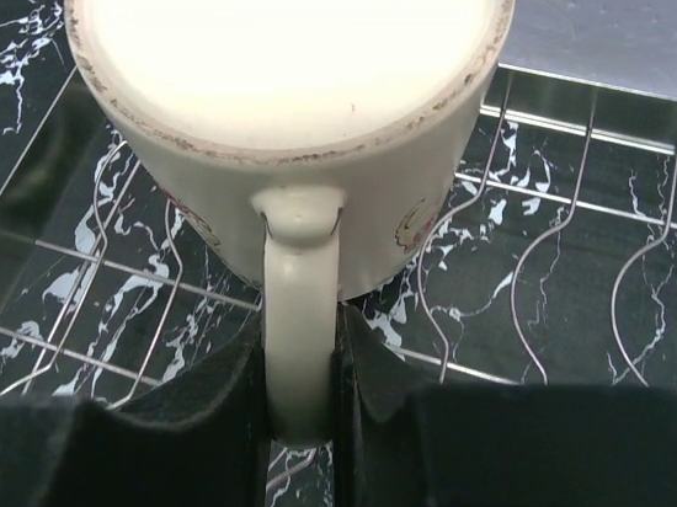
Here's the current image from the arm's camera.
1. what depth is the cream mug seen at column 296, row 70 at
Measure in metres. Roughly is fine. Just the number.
0.10
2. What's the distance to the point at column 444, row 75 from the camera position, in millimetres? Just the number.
97
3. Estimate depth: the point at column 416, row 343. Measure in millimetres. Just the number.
234
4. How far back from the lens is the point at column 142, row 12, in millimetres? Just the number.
102
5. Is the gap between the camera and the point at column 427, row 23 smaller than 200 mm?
Yep.
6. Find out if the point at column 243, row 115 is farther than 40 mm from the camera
Yep.
